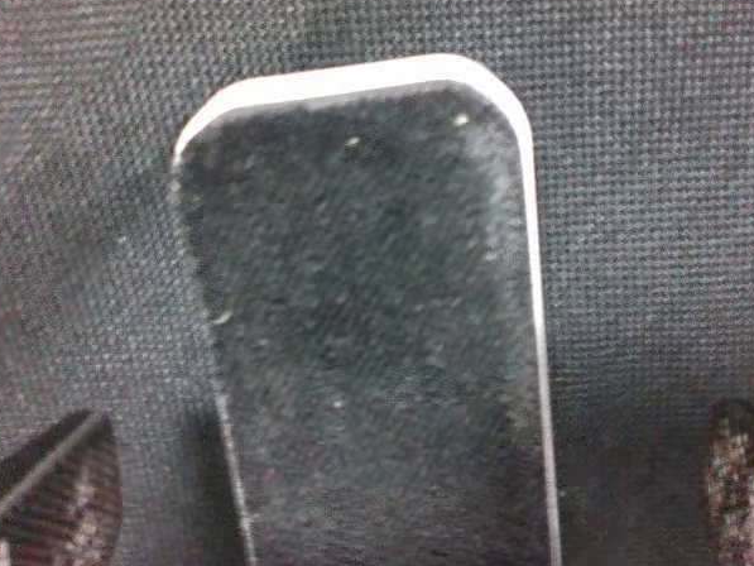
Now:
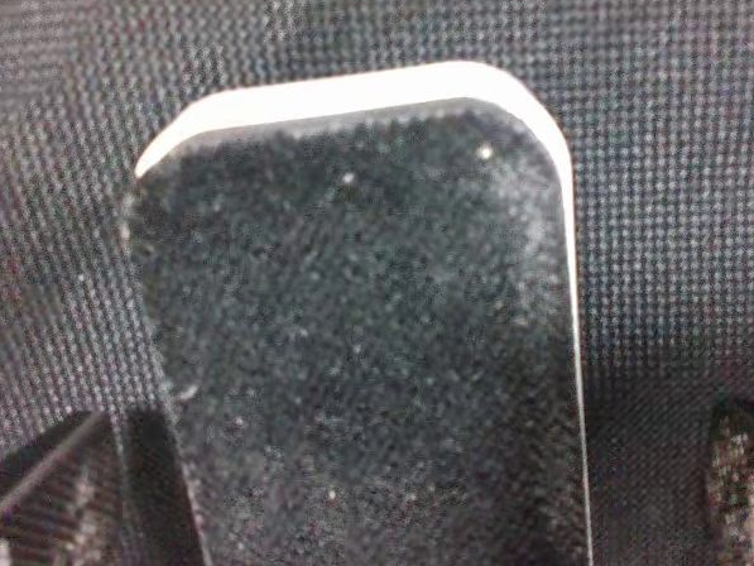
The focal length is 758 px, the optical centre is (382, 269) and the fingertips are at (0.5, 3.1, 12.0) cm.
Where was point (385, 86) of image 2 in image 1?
[381, 72]
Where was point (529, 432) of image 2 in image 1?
[497, 349]
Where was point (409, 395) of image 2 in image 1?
[401, 319]
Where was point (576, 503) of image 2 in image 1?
[535, 408]
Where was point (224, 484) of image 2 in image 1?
[249, 396]
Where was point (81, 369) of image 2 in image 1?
[118, 321]
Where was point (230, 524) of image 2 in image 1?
[254, 431]
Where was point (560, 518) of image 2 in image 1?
[522, 421]
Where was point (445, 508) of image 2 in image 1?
[430, 414]
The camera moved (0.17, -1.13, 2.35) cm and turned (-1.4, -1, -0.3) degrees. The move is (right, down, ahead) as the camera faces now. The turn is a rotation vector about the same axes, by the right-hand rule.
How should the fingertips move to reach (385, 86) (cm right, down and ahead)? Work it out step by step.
Match in image 1: (381, 72)
Lens distortion: small
Corrected for the turn = (381, 72) rotated by (1.4, 1, 0.3) degrees = (395, 52)
Parallax in y = 52 - 86 = -34 px
Pixels from centre = 52 - 269 = -217 px
Depth = (focal length × move down - pixels from centre × move ahead) / parallax = (758 × (-1.13) - (-217) × 2.35) / (-34) = (-856.54 - (-509.95)) / (-34) = -346.59 / (-34) = 10.2 cm
Right of the camera = (x - centre x) × depth / focal length = (385 - 382) × 10.2 / 758 = 0.0 cm
Down from the camera = (y - centre y) × depth / focal length = (86 - 269) × 10.2 / 758 = -2.5 cm
Offset = (right, down, depth) - fingertips = (0.0, -2.5, 10.2) - (0.5, 3.1, 12.0) = (-0.5, -5.6, -1.8) cm
Would the fingertips close on that exact spot? no
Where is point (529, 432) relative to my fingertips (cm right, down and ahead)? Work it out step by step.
Match in image 1: (497, 349)
Lens distortion: small
Corrected for the turn = (497, 349) rotated by (1.4, 1, 0.3) degrees = (510, 331)
Parallax in y = 331 - 432 = -101 px
Pixels from centre = 331 - 269 = 62 px
Depth = (focal length × move down - pixels from centre × move ahead) / parallax = (758 × (-1.13) - 62 × 2.35) / (-101) = (-856.54 - 145.7) / (-101) = -1002.24 / (-101) = 9.9 cm
Right of the camera = (x - centre x) × depth / focal length = (529 - 382) × 9.9 / 758 = 1.9 cm
Down from the camera = (y - centre y) × depth / focal length = (432 - 269) × 9.9 / 758 = 2.1 cm
Offset = (right, down, depth) - fingertips = (1.9, 2.1, 9.9) - (0.5, 3.1, 12.0) = (1.4, -1.0, -2.1) cm
Would the fingertips close on that exact spot? maybe
